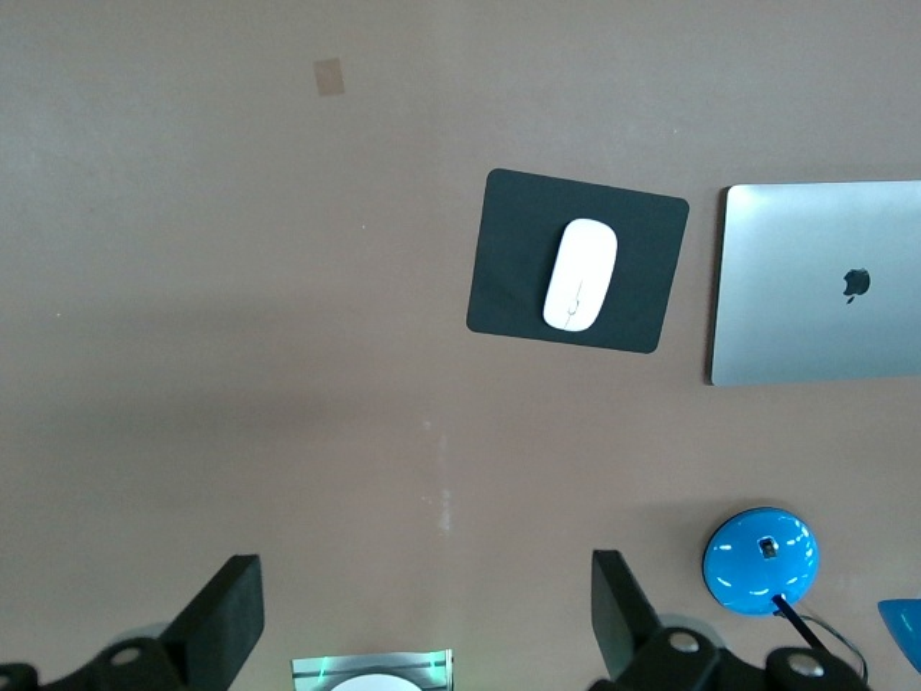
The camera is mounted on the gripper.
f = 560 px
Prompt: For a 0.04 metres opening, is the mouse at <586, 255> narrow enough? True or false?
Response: false

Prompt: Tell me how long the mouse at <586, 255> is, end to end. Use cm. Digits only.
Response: 11.1

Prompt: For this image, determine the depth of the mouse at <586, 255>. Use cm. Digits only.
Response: 54.8

